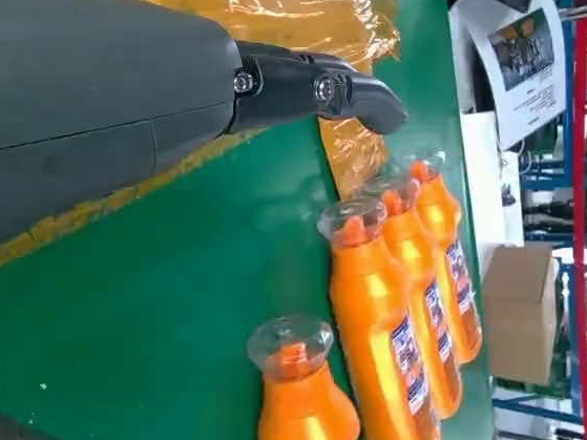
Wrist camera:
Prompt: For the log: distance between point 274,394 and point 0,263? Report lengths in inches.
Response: Estimated: 7.5 inches.

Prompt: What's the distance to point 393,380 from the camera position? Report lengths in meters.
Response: Maybe 0.400 meters.

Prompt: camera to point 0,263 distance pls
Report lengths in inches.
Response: Approximately 7.3 inches.

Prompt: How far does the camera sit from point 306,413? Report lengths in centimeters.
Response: Roughly 30.1 centimeters from the viewpoint.

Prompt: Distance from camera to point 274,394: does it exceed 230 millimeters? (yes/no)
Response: Yes

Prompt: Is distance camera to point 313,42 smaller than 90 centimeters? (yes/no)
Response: Yes

